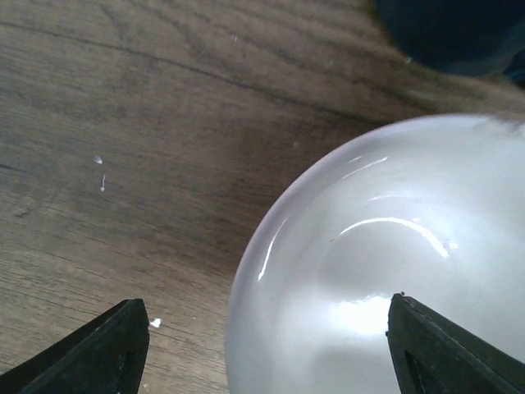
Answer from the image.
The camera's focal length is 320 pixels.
If the robot's leftward approach in the camera view was meant to end in line with the dark blue cup @ (460, 37), which error did it make, stopped short or overshot? Format: JSON Answer: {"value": "overshot"}
In the unaltered camera image, is the dark blue cup @ (460, 37) to the left or right of the gripper? Format: JSON Answer: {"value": "right"}
If the plate @ (413, 209) were pushed to the left in the image, would it end up nearer the photo's centre? Format: JSON Answer: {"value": "yes"}
